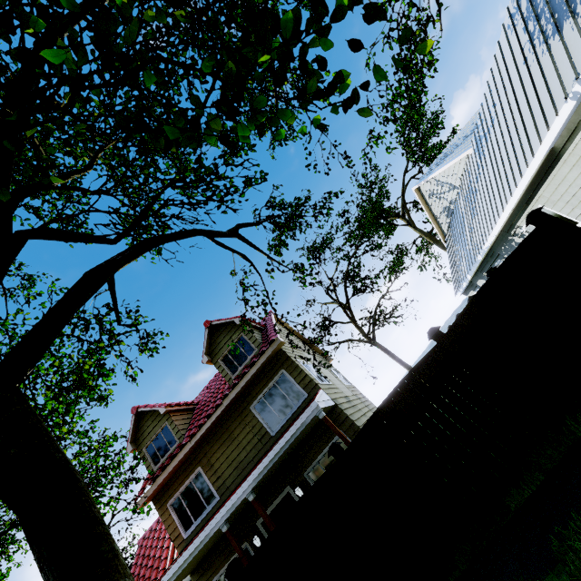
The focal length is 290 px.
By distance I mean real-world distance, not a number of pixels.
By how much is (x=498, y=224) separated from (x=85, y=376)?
15189mm

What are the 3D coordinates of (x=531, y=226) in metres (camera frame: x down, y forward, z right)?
(-2.51, 11.38, 9.44)

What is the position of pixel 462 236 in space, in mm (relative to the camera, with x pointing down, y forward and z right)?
(-3271, 17594, 10419)

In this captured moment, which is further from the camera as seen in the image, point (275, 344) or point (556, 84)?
point (275, 344)

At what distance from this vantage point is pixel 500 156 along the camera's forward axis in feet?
34.7

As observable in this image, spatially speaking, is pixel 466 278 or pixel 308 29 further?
pixel 466 278

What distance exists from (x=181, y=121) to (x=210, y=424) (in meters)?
11.2

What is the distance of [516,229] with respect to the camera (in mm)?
11992

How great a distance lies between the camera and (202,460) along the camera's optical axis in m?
11.3

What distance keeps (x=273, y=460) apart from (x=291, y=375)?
3.15 meters

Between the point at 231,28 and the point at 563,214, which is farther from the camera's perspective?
the point at 563,214

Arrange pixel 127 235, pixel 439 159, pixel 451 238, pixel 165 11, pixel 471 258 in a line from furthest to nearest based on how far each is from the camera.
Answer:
pixel 451 238
pixel 439 159
pixel 471 258
pixel 165 11
pixel 127 235

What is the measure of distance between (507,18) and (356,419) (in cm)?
1372

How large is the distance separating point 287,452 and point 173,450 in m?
5.64

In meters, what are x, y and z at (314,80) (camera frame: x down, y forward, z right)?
(-1.84, 2.54, 0.21)

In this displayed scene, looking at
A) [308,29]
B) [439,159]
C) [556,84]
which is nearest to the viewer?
[308,29]

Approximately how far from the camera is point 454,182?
17000mm

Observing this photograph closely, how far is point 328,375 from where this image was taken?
46.2 feet

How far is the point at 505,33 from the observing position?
9219mm

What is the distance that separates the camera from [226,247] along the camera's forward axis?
8383 millimetres

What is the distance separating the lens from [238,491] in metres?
8.55

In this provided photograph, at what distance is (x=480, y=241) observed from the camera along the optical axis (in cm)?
1415

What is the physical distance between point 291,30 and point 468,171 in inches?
631
